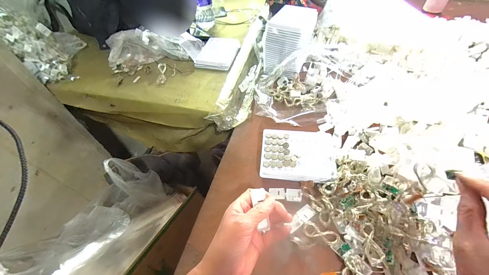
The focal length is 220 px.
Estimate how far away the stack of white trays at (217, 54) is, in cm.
60.9
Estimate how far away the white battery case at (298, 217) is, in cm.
34.8
